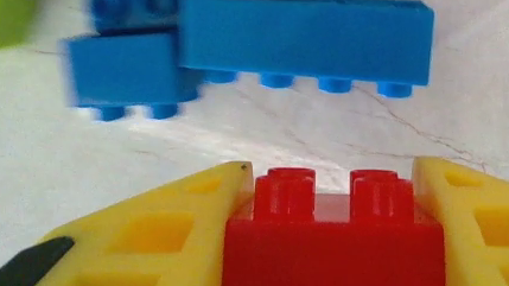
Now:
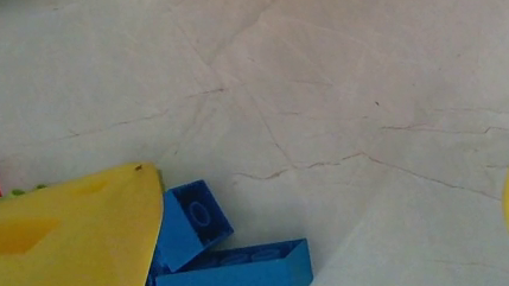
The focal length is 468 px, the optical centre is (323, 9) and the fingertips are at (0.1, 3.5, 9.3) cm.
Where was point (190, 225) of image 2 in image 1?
out of view
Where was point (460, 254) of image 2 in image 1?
out of view
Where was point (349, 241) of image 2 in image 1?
[490, 17]
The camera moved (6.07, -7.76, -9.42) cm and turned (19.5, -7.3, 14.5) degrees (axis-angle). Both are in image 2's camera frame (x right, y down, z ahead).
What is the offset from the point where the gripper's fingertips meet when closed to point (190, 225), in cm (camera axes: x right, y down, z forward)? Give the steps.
Match in image 1: out of view, so can't triangulate
Depth: about 21.1 cm
Right of the camera = (x - centre x) * depth / focal length = (190 - 323) * 21.1 / 468 = -6.0 cm
Down from the camera = (y - centre y) * depth / focal length = (225 - 9) * 21.1 / 468 = 9.7 cm
Offset = (right, down, depth) - fingertips = (-6.0, 9.7, 21.1) - (0.1, 3.5, 9.3) = (-6.1, 6.2, 11.8) cm
Would the fingertips close on that exact spot? no
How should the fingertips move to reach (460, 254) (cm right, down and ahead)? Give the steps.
Match in image 1: out of view, so can't triangulate
Depth: about 20.9 cm
Right of the camera: about 6.2 cm
Down from the camera: about 11.1 cm
Offset = (right, down, depth) - fingertips = (6.2, 11.1, 20.9) - (0.1, 3.5, 9.3) = (6.1, 7.6, 11.6) cm
Would the fingertips close on that exact spot? no
